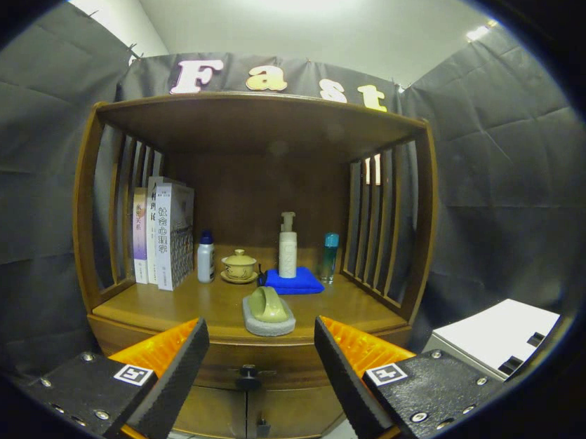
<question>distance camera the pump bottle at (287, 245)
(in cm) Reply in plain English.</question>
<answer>The image puts the pump bottle at (287, 245) at a depth of 54.9 centimetres.</answer>
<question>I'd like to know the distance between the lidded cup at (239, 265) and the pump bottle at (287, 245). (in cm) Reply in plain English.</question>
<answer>Straight-line distance, the lidded cup at (239, 265) to the pump bottle at (287, 245): 12.8 centimetres.</answer>
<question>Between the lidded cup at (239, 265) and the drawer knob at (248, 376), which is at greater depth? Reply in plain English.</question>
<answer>In terms of distance to the camera, between the lidded cup at (239, 265) and the drawer knob at (248, 376) the larger belongs to the lidded cup.</answer>
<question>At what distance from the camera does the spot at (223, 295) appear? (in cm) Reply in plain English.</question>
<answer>In this image, the depth of the spot at (223, 295) is roughly 42.5 centimetres.</answer>
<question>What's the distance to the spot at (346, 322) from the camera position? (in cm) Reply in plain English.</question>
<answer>From the viewpoint of this photo, the spot at (346, 322) is 33.9 centimetres away.</answer>
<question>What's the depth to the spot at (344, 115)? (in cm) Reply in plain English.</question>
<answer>The image puts the spot at (344, 115) at a depth of 31.7 centimetres.</answer>
